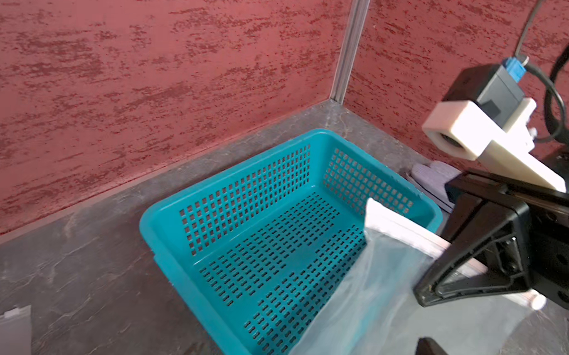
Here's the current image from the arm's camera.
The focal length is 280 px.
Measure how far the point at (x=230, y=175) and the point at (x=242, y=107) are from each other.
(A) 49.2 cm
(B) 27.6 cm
B
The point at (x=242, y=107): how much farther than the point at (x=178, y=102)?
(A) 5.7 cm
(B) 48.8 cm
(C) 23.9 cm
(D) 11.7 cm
D
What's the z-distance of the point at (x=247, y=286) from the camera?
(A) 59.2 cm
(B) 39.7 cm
B
